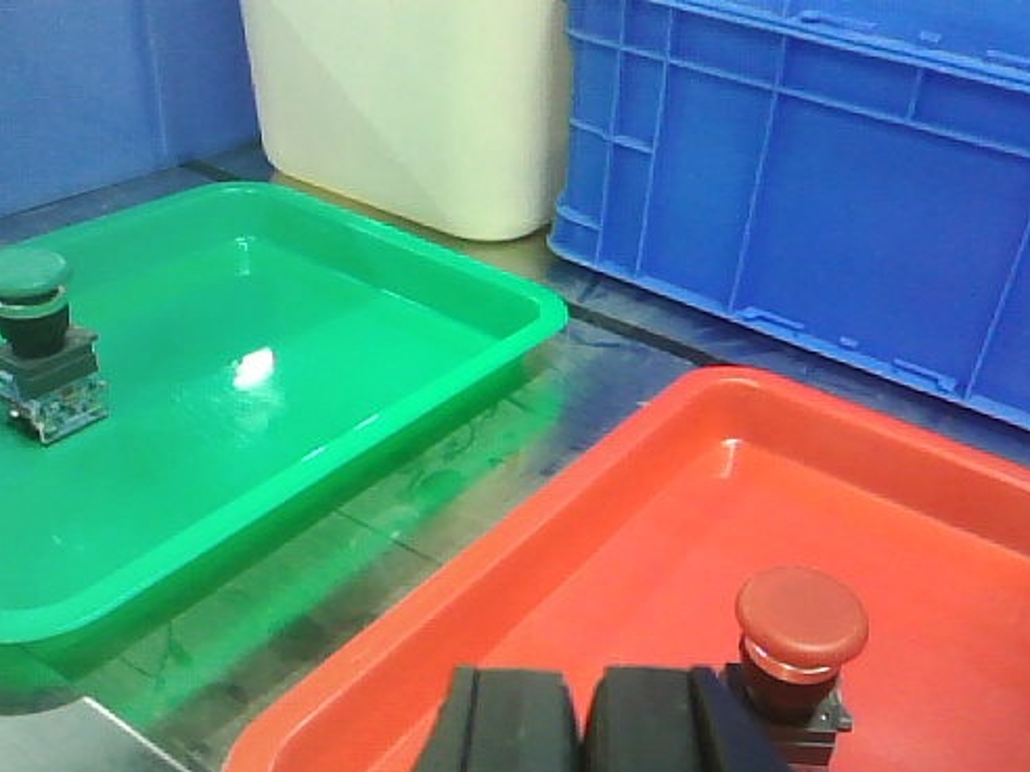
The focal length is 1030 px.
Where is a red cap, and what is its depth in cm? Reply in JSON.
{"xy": [802, 622], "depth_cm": 29.4}
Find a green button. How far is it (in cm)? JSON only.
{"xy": [15, 273], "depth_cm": 41.8}
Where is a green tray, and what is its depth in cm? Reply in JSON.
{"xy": [277, 329], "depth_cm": 55.3}
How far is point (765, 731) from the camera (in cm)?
31.2
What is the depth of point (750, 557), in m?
0.43
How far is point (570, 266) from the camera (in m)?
0.65
